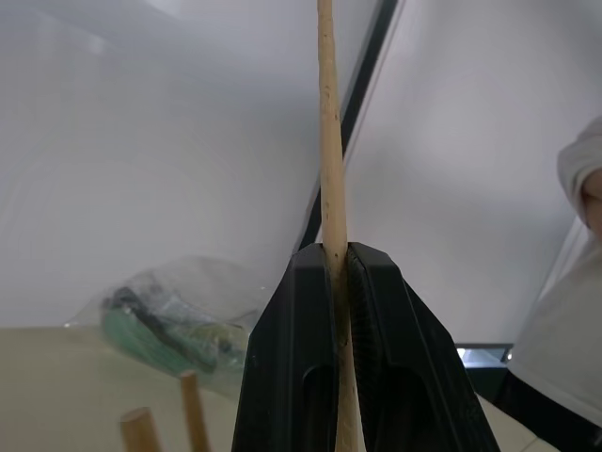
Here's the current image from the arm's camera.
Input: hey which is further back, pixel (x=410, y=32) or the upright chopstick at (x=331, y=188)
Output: pixel (x=410, y=32)
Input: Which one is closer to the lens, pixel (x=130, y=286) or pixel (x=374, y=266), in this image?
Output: pixel (x=374, y=266)
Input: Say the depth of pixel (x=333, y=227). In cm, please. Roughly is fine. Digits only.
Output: 10
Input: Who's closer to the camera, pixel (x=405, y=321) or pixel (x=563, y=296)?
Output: pixel (x=405, y=321)
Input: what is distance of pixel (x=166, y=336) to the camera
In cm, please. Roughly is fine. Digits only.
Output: 43
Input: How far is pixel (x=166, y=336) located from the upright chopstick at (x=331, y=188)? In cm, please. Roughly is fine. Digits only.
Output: 40
